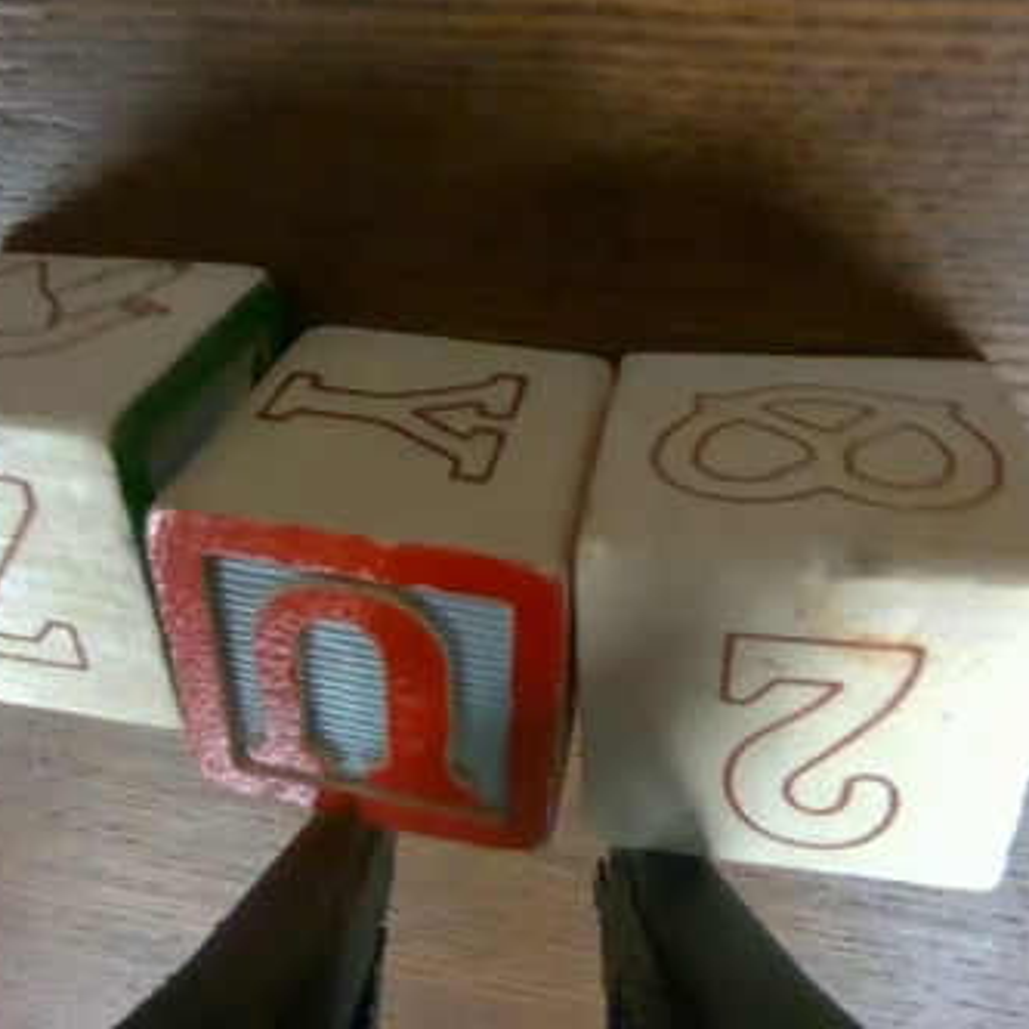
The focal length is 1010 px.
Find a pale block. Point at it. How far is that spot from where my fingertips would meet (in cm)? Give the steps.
Where the fingertips would meet: at (486, 837), depth ≈ 9.5 cm
Pale block: at (838, 560), depth ≈ 6.1 cm
Ahead = object depth − fingertip depth = 6.1 − 9.5 = -3.4 cm
Right of the fingertips ≈ 2.1 cm
Down from the fingertips ≈ -2.9 cm
Straight-line distance = √(ahead² + right² + down²) = √((-3.4)² + 2.1² + (-2.9)²) = 4.9 cm
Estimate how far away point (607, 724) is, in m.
0.070
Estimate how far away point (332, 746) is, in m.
0.077
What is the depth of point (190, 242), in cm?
9.2
